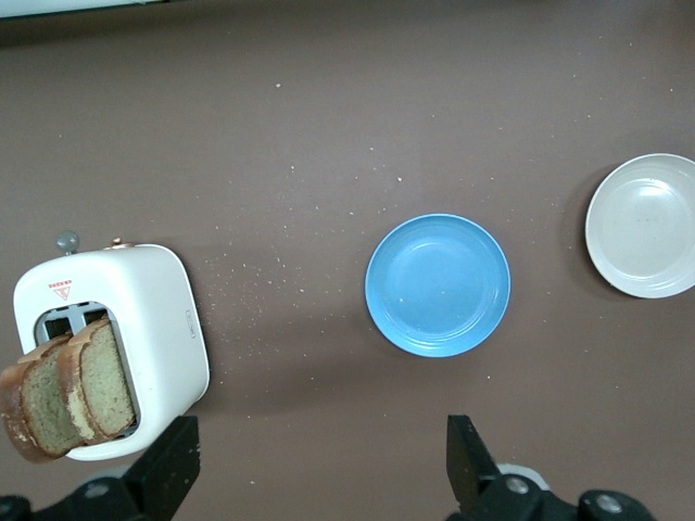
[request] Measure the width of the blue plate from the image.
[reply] ~19.5 cm
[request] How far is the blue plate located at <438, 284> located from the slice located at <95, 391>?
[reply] ~42.1 cm
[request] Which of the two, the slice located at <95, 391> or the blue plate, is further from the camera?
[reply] the blue plate
